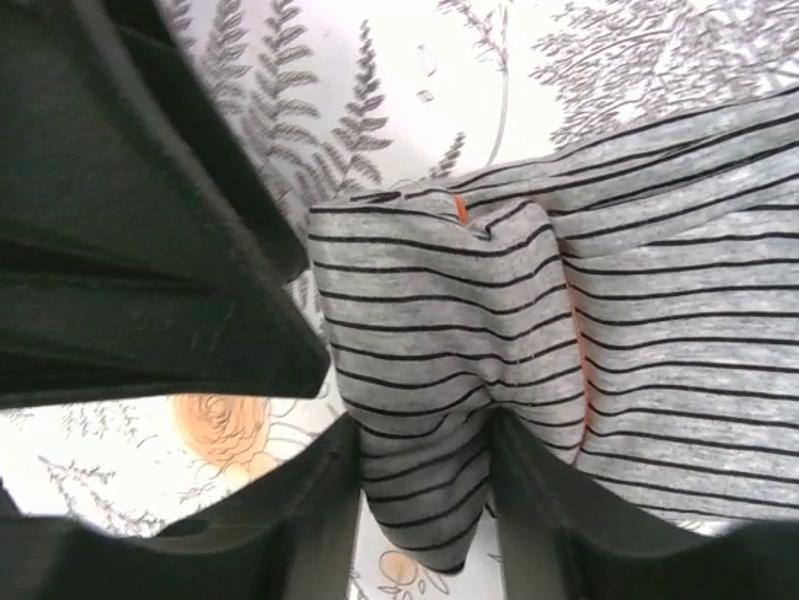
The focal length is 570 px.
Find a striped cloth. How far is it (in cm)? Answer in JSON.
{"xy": [715, 243], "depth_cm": 12.9}
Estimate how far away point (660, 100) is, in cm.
13.7
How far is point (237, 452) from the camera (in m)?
0.194
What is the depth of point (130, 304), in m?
0.101
